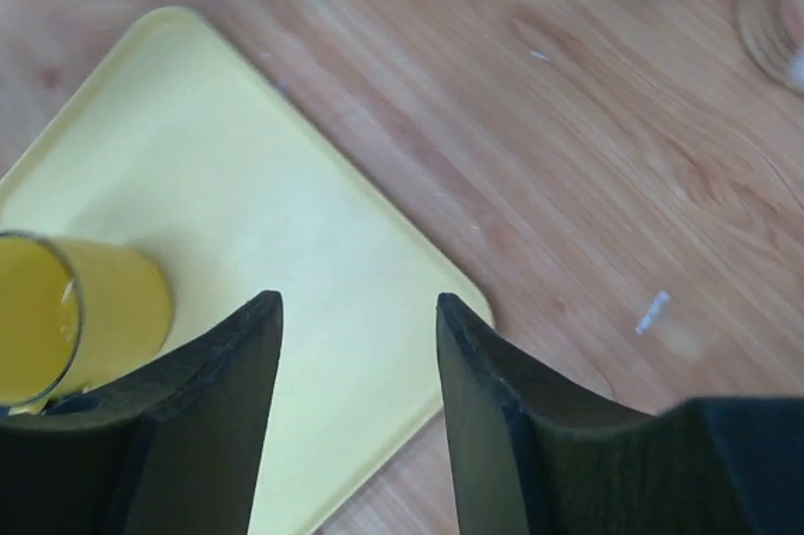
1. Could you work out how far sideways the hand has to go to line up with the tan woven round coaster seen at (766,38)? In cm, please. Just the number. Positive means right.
20.9
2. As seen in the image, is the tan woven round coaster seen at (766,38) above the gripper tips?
yes
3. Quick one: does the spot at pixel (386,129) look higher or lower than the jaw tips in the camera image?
higher
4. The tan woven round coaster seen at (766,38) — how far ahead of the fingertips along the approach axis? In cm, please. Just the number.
18.1
